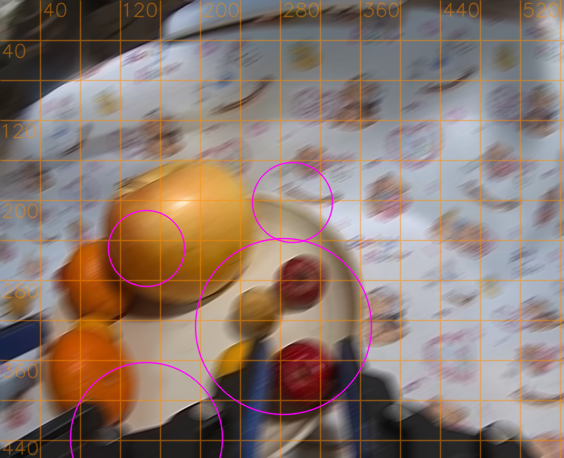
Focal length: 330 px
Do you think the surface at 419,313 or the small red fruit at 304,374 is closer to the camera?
the small red fruit at 304,374
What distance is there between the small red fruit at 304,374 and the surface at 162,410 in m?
0.084 metres
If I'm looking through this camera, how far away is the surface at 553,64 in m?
0.144 metres
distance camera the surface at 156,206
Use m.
0.149 metres
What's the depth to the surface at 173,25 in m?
0.160 metres
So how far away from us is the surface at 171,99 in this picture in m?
0.189 metres
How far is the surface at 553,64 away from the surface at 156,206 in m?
0.261 metres
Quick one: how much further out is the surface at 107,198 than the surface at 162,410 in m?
0.101 metres
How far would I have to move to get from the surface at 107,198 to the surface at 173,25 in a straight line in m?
0.145 metres
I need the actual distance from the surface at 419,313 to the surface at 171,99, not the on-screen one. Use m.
0.194 metres
